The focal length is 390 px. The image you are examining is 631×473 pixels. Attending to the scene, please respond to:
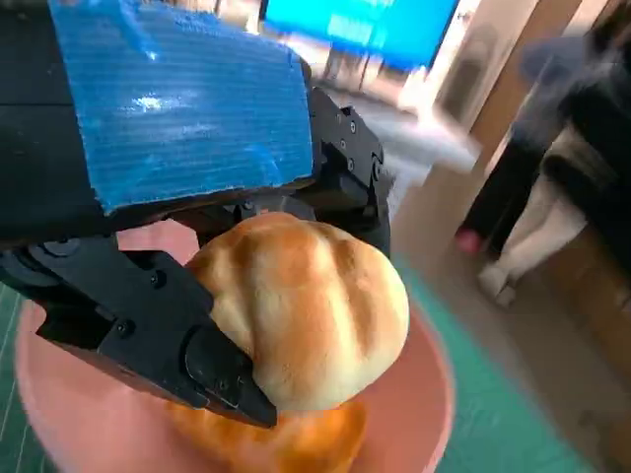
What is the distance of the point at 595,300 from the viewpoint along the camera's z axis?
209.8cm

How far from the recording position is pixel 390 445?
0.652 feet

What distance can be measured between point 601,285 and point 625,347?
0.344 m

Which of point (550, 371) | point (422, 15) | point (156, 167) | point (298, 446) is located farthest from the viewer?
point (550, 371)

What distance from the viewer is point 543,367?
5.581 ft

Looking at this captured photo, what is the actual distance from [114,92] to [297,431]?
0.180m

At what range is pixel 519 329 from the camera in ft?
6.267

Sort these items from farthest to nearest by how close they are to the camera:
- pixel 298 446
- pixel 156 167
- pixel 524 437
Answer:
pixel 524 437 → pixel 298 446 → pixel 156 167

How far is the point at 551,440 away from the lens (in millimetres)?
317

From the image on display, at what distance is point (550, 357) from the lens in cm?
178.9

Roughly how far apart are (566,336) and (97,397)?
235.9 centimetres

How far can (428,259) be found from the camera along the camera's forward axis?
2.231m

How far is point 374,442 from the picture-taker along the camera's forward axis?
0.677 feet

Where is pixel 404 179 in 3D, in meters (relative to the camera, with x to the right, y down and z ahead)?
(0.263, -0.172, 1.123)

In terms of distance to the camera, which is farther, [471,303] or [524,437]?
[471,303]

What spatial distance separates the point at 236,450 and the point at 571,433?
1.686 meters

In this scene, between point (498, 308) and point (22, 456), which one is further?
point (498, 308)

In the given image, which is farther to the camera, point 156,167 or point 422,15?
point 422,15

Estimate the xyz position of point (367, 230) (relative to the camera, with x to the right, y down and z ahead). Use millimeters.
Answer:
(19, -3, 136)

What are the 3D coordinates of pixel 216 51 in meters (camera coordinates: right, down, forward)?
(-0.017, -0.032, 0.066)

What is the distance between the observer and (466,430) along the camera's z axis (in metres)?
0.299

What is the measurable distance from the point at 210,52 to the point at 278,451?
179 mm
